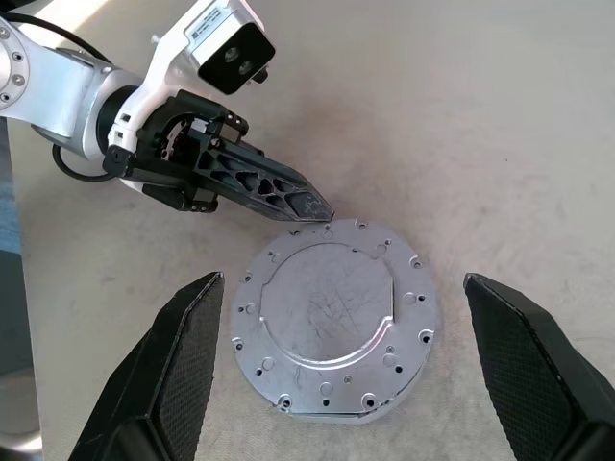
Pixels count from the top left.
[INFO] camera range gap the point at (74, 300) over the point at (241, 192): 5 centimetres
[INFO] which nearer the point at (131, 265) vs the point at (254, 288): the point at (254, 288)
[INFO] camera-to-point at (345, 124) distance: 28 centimetres
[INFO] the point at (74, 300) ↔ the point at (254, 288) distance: 14 centimetres
